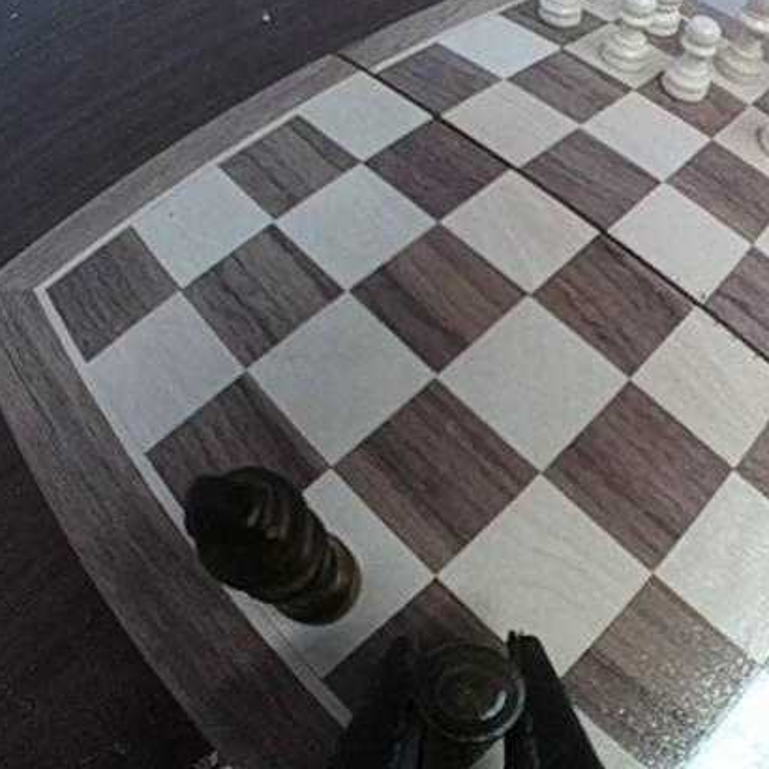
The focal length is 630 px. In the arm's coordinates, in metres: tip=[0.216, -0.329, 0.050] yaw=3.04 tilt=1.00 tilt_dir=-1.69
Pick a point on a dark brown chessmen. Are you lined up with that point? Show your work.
Dark brown chessmen: pixel (261, 539)
Going straight down, the gripper lands at: (462, 669)
Error right in the picture ≈ -0.025 m
Error up in the picture ≈ 0.011 m
Picture right, in the arm's axes = (cos(yaw), sin(yaw)) = (cos(3.04), sin(3.04)) = (-0.995, 0.101)
Picture up, in the arm's axes = (-sin(yaw), cos(yaw)) = (-0.101, -0.995)
Move = error right * picture right + error up * picture up = -0.025 * (-0.995, 0.101) + 0.011 * (-0.101, -0.995) = (0.024, -0.013) m
New position = tip + move = (0.216, -0.329) + (0.024, -0.013) = (0.240, -0.342) m
Distance to move = sqrt(0.024^2 + (-0.013)^2) = 0.027 m
Lined up (within 0.02 m)? 0.027 >= 0.02, so no
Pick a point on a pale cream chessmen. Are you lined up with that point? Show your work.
Pale cream chessmen: pixel (739, 60)
Going straight down, the gripper lands at: (462, 669)
Error right in the picture ≈ 0.095 m
Error up in the picture ≈ 0.180 m
Picture right, in the arm's axes = (cos(yaw), sin(yaw)) = (cos(3.04), sin(3.04)) = (-0.995, 0.101)
Picture up, in the arm's axes = (-sin(yaw), cos(yaw)) = (-0.101, -0.995)
Move = error right * picture right + error up * picture up = 0.095 * (-0.995, 0.101) + 0.180 * (-0.101, -0.995) = (-0.113, -0.170) m
New position = tip + move = (0.216, -0.329) + (-0.113, -0.170) = (0.103, -0.499) m
Distance to move = sqrt((-0.113)^2 + (-0.170)^2) = 0.204 m
Lined up (within 0.02 m)? 0.204 >= 0.02, so no
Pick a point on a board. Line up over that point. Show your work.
Board: pixel (636, 407)
Going straight down, the gripper lands at: (462, 669)
Error right in the picture ≈ 0.037 m
Error up in the picture ≈ 0.054 m
Picture right, in the arm's axes = (cos(yaw), sin(yaw)) = (cos(3.04), sin(3.04)) = (-0.995, 0.101)
Picture up, in the arm's axes = (-sin(yaw), cos(yaw)) = (-0.101, -0.995)
Move = error right * picture right + error up * picture up = 0.037 * (-0.995, 0.101) + 0.054 * (-0.101, -0.995) = (-0.042, -0.050) m
New position = tip + move = (0.216, -0.329) + (-0.042, -0.050) = (0.174, -0.379) m
Distance to move = sqrt((-0.042)^2 + (-0.050)^2) = 0.065 m
Lined up before moving (within 0.02 m)? 0.065 >= 0.02, so no
